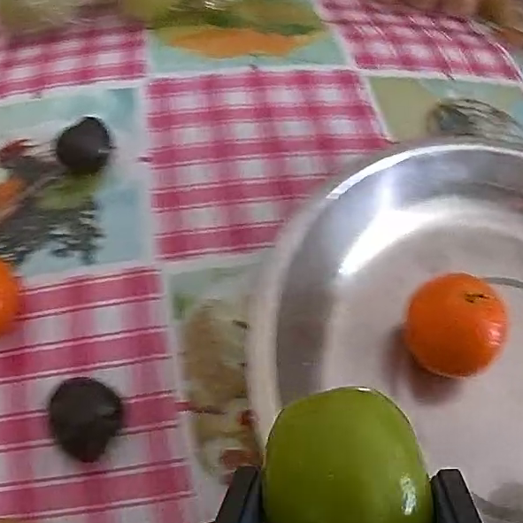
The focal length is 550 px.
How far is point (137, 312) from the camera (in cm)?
20.6
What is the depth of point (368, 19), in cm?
34.0
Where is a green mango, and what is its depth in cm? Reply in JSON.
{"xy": [349, 511], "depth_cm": 9.9}
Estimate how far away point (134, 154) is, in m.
0.24
